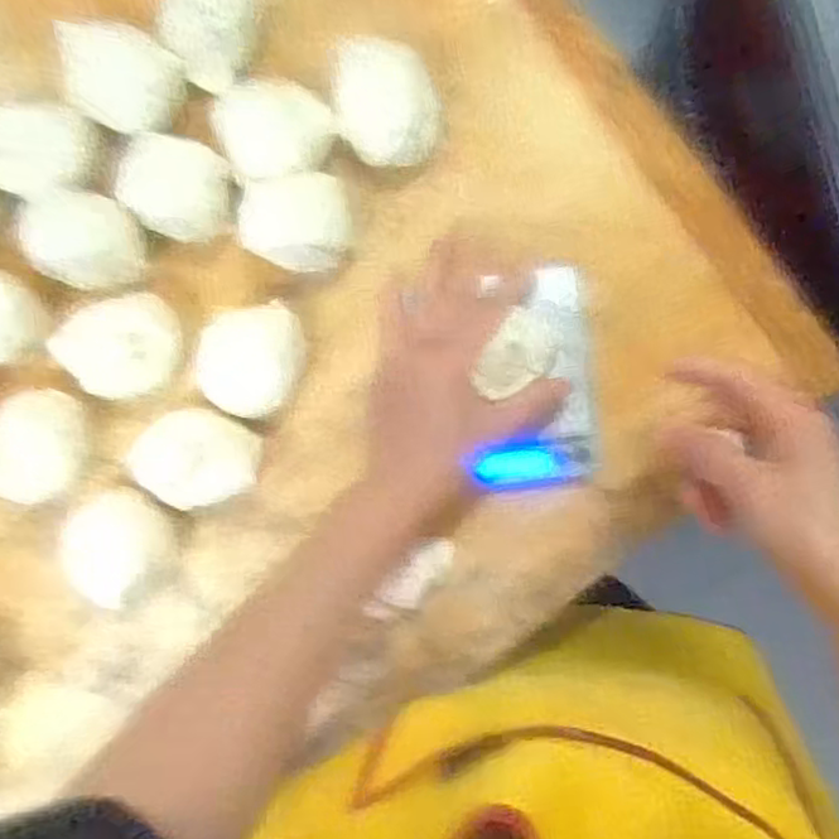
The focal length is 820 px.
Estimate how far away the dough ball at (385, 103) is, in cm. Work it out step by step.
Edge pixels: (385, 39), (385, 168)
True size: about 7.3 cm
Size in pixels = 168 - 39 = 129 px
Distance from the camera = focal length * true size / size in pixels = 820 * 7.3 / 129 = 46.4 cm
